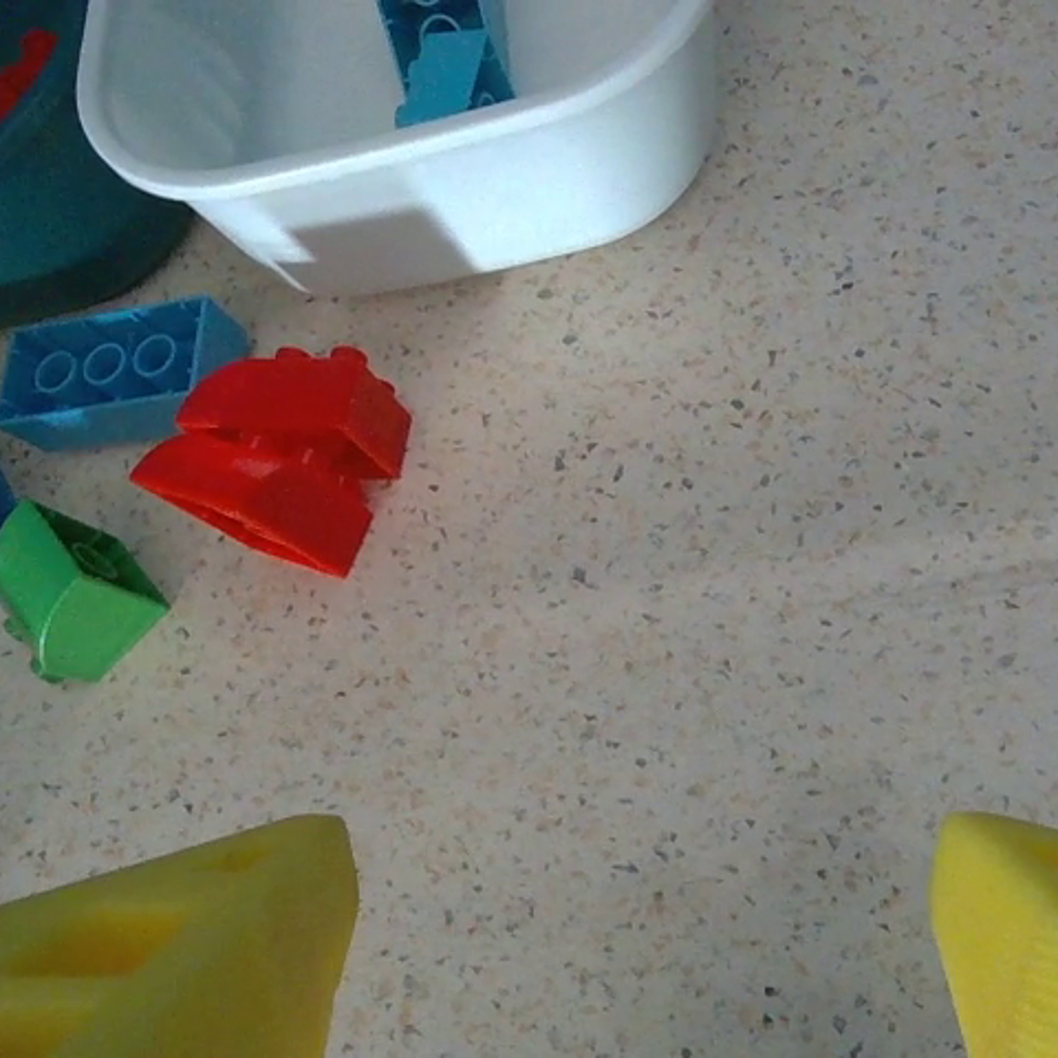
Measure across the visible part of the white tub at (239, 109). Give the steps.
Physical size ≈ 14.9 cm
Edge pixels: (93, 146), (706, 146)
Apparent size = 706 − 93 = 613 px
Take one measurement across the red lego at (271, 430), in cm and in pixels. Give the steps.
Physical size ≈ 4.6 cm
Edge pixels: (195, 389), (361, 480)
Apparent size = √((361 − 195)² + (480 − 389)²) = 189 px
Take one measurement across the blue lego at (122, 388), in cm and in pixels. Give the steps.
Physical size ≈ 3.6 cm
Edge pixels: (110, 314), (132, 442)
Apparent size = √((132 − 110)² + (442 − 314)²) = 130 px
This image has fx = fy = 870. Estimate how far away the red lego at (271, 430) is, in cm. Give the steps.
Distance from the camera = focal length × physical size / apparent size = 870 × 4.6 / 189 = 21.2 cm
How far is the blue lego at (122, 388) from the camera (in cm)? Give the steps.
Distance from the camera = focal length × physical size / apparent size = 870 × 3.6 / 130 = 24.1 cm
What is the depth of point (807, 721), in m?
0.191
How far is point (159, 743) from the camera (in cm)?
22.1
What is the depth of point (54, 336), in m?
0.246
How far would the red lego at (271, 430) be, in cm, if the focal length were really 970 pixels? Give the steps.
Distance from the camera = focal length × physical size / apparent size = 970 × 4.6 / 189 = 23.6 cm
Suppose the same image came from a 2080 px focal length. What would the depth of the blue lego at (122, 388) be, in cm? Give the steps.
Distance from the camera = focal length × physical size / apparent size = 2080 × 3.6 / 130 = 57.6 cm
